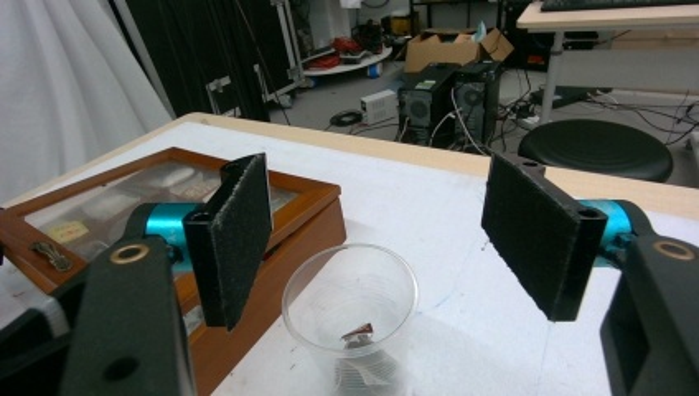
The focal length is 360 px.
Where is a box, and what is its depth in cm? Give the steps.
Position in the image: (442, 45)
Edges: (407, 53), (505, 39)
Size in the image = √((505 - 407)² + (53 - 39)²) = 99 px
Real size ≈ 66.4 cm
Depth = focal length × real size / size in the image = 360 × 66.4 / 99 = 241.5 cm
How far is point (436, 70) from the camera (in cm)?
174.1
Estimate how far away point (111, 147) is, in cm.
170.1
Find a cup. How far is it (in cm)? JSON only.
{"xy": [350, 292], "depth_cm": 22.1}
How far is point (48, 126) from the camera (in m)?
1.478
